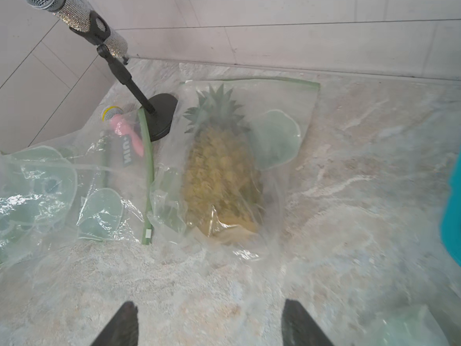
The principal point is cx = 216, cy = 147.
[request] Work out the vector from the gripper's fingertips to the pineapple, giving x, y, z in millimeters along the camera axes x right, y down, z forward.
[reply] [14, -15, 214]
